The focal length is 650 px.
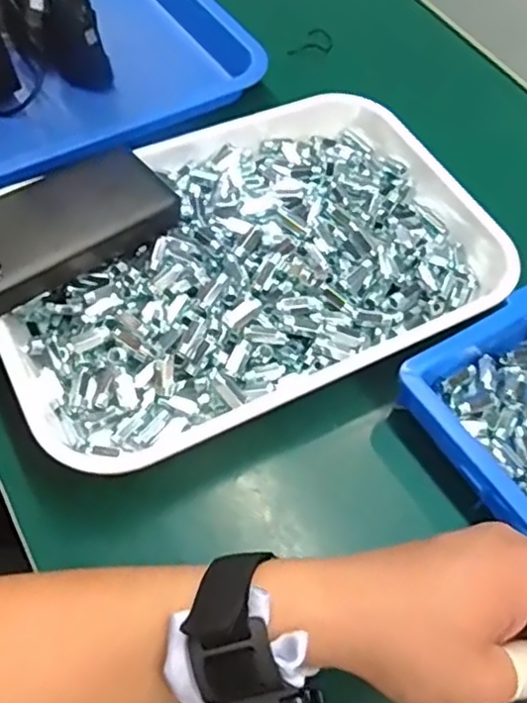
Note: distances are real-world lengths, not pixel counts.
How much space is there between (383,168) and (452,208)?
0.220 ft

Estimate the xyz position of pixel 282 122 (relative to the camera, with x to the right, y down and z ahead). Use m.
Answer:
(0.016, -0.189, 0.536)

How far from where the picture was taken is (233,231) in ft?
1.512

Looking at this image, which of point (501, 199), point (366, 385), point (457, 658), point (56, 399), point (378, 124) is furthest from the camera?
point (501, 199)

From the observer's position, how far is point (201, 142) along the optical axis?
0.509 m

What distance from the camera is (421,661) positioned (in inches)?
10.01

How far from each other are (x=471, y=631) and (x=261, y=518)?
169mm

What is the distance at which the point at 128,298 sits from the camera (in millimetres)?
434

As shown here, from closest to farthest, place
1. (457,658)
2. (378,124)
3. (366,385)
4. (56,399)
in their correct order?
1. (457,658)
2. (56,399)
3. (366,385)
4. (378,124)

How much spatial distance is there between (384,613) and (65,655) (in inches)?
5.73

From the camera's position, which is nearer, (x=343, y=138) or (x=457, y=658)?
(x=457, y=658)

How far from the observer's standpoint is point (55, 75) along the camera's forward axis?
57.9 centimetres

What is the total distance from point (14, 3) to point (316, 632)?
0.582m

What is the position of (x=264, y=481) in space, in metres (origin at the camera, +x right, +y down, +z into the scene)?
(0.001, 0.082, 0.412)

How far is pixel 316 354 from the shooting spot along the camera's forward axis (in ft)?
1.383

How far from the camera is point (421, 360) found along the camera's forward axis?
40.6cm

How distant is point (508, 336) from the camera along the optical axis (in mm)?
441

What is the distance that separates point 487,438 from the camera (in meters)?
0.415

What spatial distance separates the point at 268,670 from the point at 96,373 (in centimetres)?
21.8

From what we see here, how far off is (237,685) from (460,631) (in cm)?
9.4

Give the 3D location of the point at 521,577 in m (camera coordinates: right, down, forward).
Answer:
(0.104, 0.091, 0.260)

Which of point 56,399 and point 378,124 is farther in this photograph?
point 378,124

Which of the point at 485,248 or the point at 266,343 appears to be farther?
the point at 485,248
